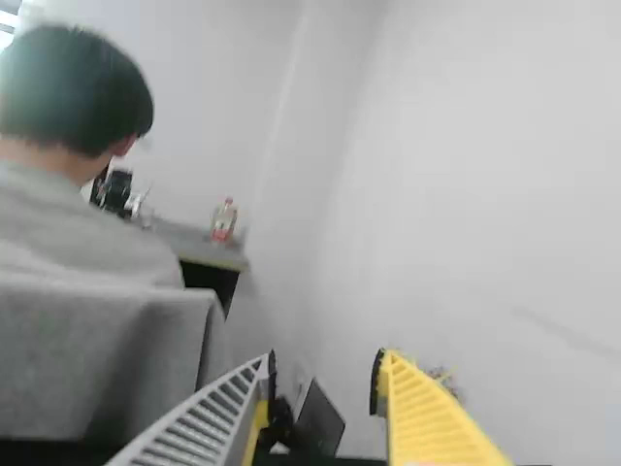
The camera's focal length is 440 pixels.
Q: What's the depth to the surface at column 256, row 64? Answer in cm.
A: Roughly 198 centimeters.
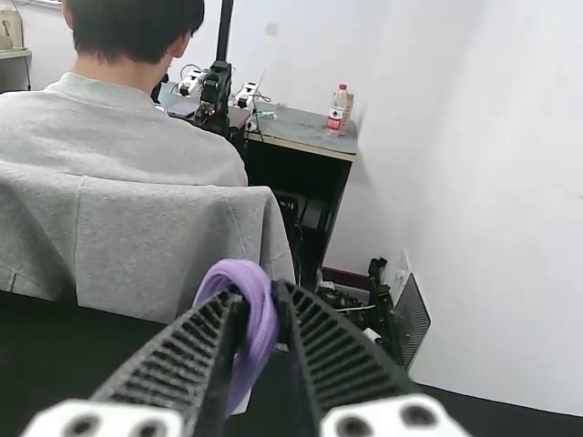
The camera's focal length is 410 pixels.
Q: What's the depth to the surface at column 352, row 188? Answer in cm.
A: Roughly 222 centimeters.
